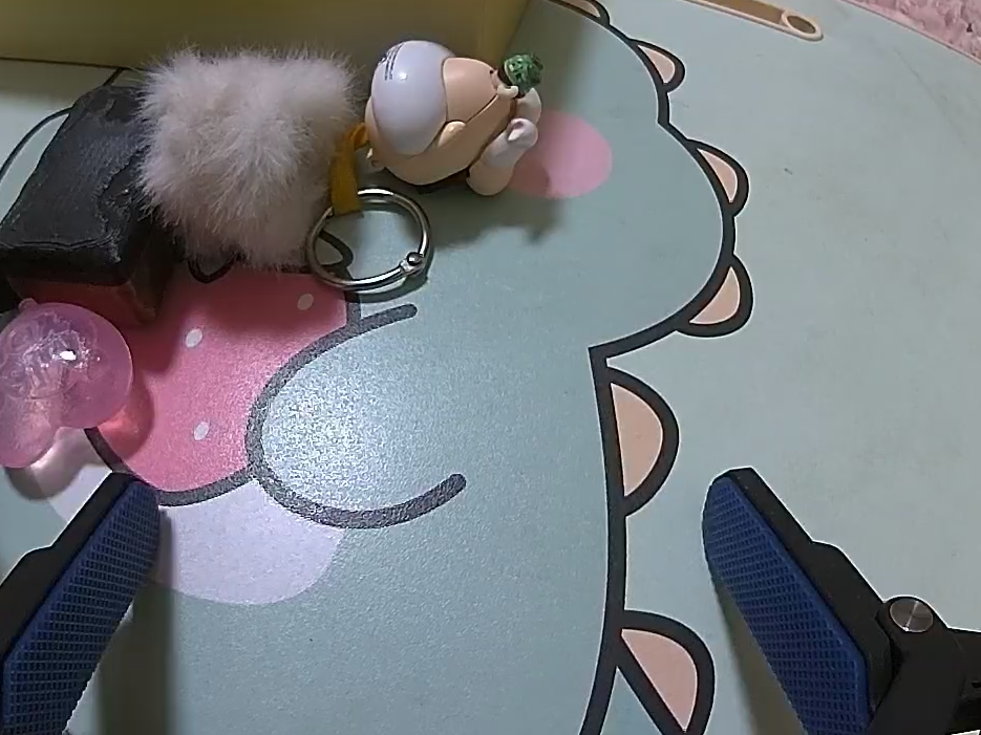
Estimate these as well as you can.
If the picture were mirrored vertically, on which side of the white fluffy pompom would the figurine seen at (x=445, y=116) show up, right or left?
Right
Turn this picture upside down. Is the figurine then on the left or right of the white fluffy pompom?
Left
